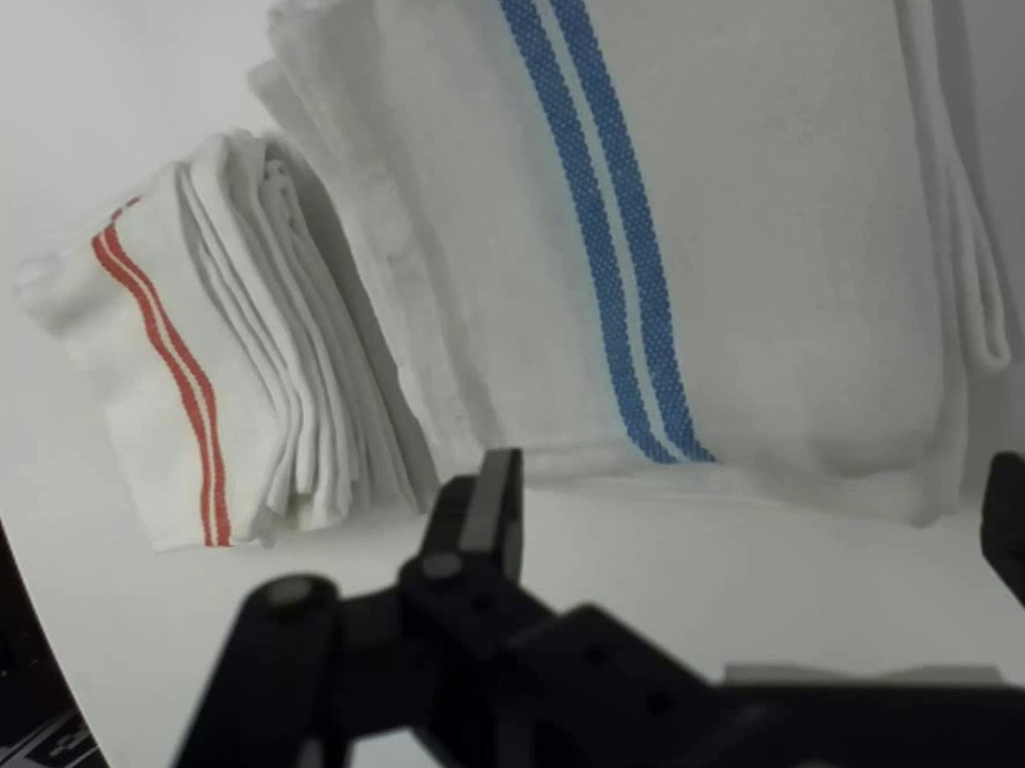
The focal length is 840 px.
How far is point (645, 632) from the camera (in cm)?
30.0
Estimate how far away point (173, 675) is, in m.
0.540
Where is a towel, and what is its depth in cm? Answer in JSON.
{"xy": [634, 156], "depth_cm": 20.4}
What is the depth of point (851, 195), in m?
0.176
